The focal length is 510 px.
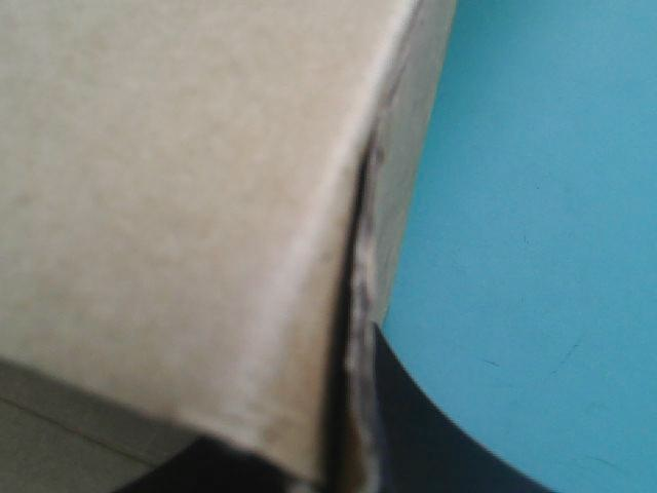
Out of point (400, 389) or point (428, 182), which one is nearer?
point (400, 389)

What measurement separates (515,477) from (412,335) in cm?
16.6

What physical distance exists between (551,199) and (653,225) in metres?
0.047

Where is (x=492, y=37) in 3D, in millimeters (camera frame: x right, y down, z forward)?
(99, -111, 308)

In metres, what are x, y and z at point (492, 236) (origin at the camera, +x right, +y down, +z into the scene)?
(0.080, 0.007, 0.248)

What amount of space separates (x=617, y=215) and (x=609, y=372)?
7.8 cm

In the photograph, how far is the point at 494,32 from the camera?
0.310 meters

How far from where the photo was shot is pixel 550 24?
31.0 centimetres

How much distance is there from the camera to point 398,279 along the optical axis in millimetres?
241

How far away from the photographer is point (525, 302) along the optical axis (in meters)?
0.232

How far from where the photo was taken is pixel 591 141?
0.886ft

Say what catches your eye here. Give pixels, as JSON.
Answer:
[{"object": "board", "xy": [185, 185]}]

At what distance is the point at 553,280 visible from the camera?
9.30 inches

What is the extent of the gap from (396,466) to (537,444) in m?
0.170

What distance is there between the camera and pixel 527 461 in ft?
0.665

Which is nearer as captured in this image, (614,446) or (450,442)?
(450,442)

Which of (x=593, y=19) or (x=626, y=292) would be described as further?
(x=593, y=19)

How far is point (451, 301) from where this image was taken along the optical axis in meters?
0.234
